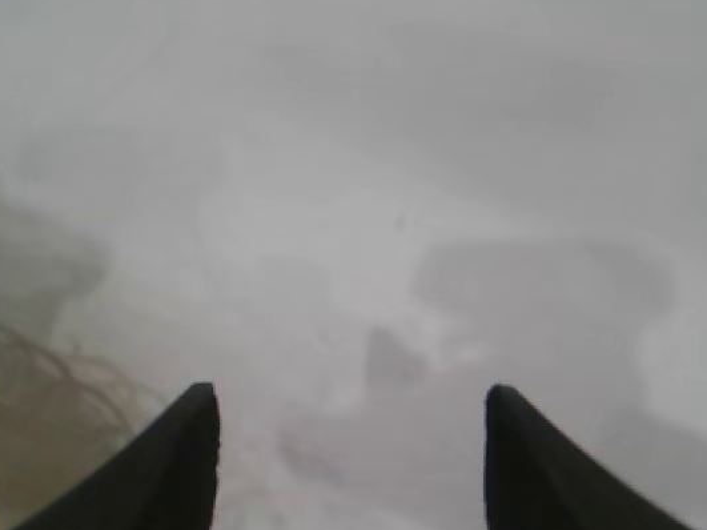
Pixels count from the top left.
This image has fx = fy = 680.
In camera coordinates, pixel 157,91 has a depth of 11.8 inches.
From the viewpoint of this photo, pixel 469,153 is 10.2 inches away.
From the viewpoint of this photo, pixel 29,217 is 12.0 inches away.
